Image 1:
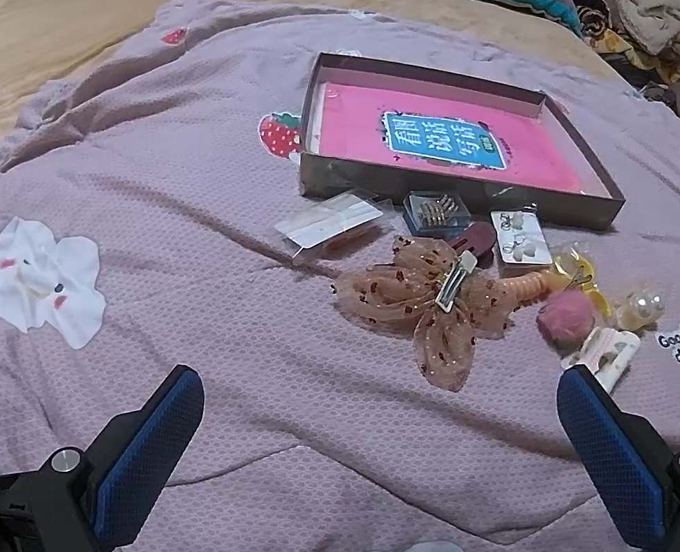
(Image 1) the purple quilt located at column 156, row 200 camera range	30.0 centimeters
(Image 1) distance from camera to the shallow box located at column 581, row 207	34.2 centimeters
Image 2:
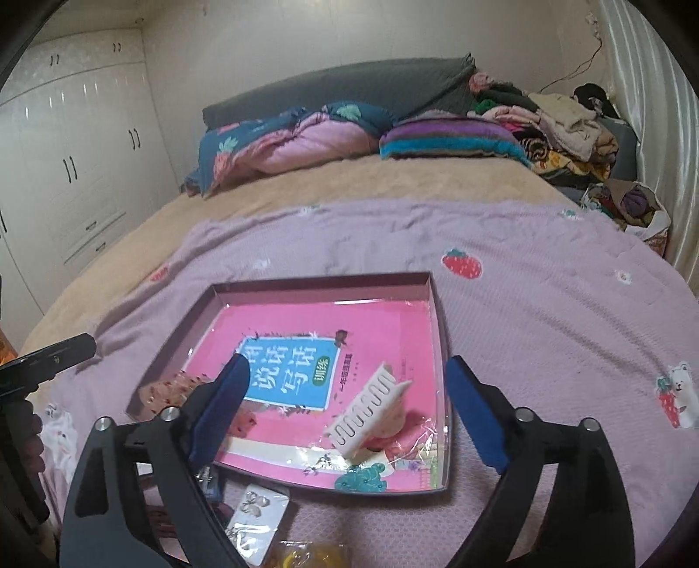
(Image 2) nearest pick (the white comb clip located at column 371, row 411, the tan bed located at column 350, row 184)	the white comb clip
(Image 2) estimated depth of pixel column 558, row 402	16.2 centimeters
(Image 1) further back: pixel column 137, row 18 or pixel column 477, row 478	pixel column 137, row 18
